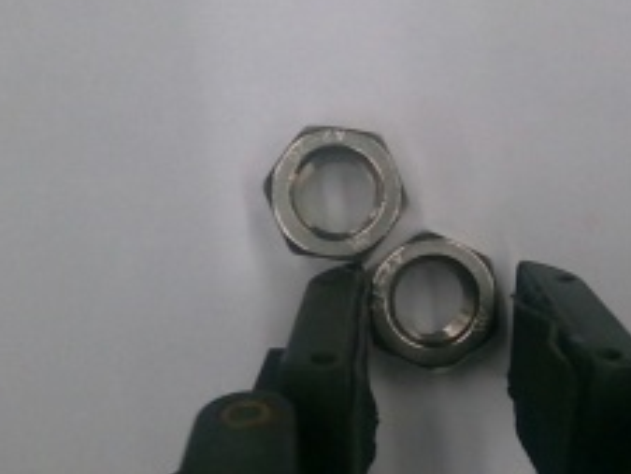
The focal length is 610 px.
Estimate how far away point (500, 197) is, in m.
0.11
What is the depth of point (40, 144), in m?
0.11
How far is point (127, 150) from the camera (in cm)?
10.7
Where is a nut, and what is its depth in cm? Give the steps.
Position in the image: (312, 239)
Opposite edges: (304, 130), (364, 250)
Size in the image = √((364 - 304)² + (250 - 130)²) = 134 px
Physical size ≈ 2.2 cm
Distance = focal length · physical size / size in the image = 610 · 2.2 / 134 = 10.0 cm
